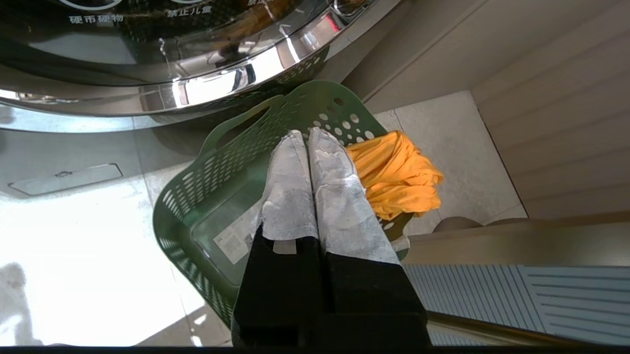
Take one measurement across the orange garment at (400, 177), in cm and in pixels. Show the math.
Real span ~ 13.6 cm
Edge pixels: (383, 136), (417, 216)
Apparent span = sqrt((417 - 383)**2 + (216 - 136)**2) = 87 px
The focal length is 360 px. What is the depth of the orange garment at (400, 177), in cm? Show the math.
Depth = focal length * real span / apparent span = 360 * 13.6 / 87 = 56.3 cm
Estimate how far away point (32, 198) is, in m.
0.659
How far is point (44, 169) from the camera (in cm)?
53.3
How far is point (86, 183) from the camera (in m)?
0.667
